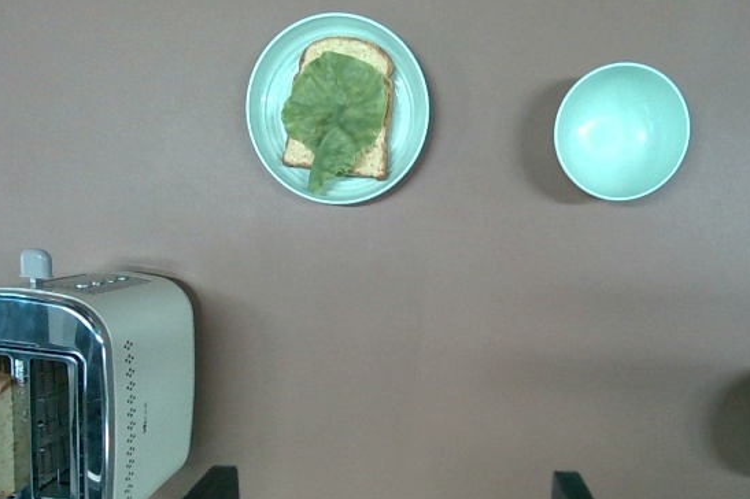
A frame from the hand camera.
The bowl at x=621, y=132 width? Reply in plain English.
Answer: 0.133 metres
